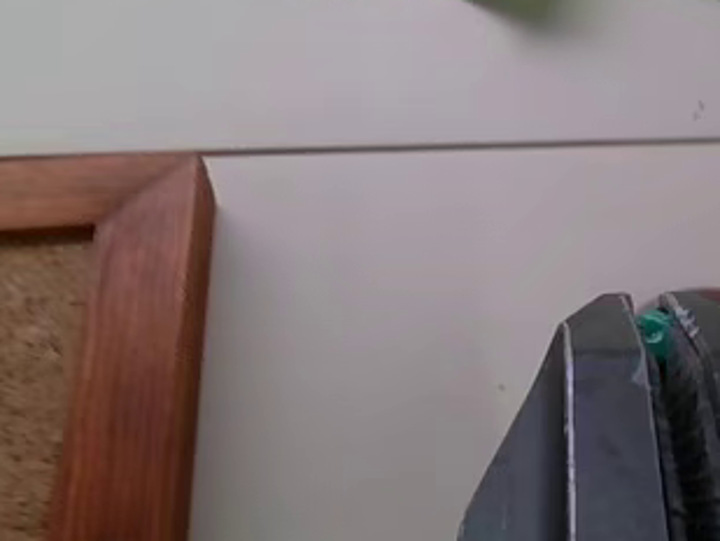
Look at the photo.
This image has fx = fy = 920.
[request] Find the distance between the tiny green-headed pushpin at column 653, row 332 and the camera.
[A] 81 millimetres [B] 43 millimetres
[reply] [A] 81 millimetres
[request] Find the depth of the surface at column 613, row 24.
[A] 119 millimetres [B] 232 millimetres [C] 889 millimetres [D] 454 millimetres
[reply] [B] 232 millimetres
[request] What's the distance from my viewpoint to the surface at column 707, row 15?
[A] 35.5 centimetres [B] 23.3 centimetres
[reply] [B] 23.3 centimetres
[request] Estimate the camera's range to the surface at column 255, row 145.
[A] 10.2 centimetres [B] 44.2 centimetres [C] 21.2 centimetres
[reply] [C] 21.2 centimetres
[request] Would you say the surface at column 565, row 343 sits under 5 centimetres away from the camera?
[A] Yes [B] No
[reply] [B] No
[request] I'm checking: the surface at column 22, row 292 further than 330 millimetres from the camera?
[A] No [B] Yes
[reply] [A] No
